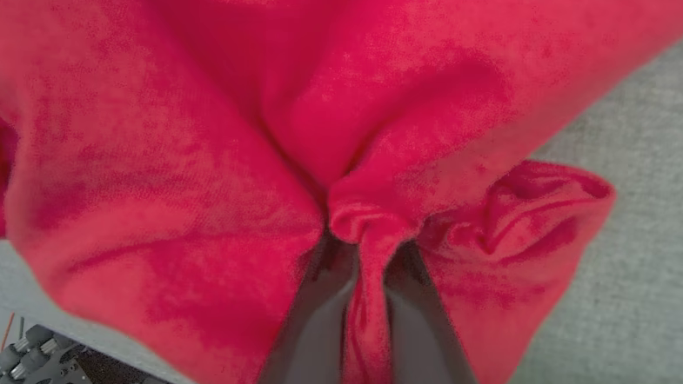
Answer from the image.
Camera distance of the point at column 6, row 295?
1) 335 millimeters 2) 179 millimeters
=> 2) 179 millimeters
Is the point at column 641, row 162 less than 48 millimeters away from where the picture was taken?
1) No 2) Yes
=> 1) No
Not the pixel distance, the real one: how far is the point at column 622, row 224 from the point at column 676, row 203?
=> 11 millimeters.
Can you tell how far the point at column 676, row 203 is from the camera?
1) 58 millimeters 2) 85 millimeters
=> 2) 85 millimeters
closer one? the point at column 670, row 240 / the point at column 10, row 270
1) the point at column 670, row 240 2) the point at column 10, row 270
=> 1) the point at column 670, row 240
What is the Euclidean distance between the point at column 641, row 162 and the point at column 670, row 240?
=> 17 millimeters.
Could you estimate how far the point at column 626, row 376 is from the camera?
1) 30 millimeters 2) 53 millimeters 3) 94 millimeters 4) 165 millimeters
=> 3) 94 millimeters
Where along the depth axis is the point at column 622, row 224, counting from the camera?
1) 268 millimeters 2) 465 millimeters 3) 154 millimeters 4) 89 millimeters
=> 4) 89 millimeters
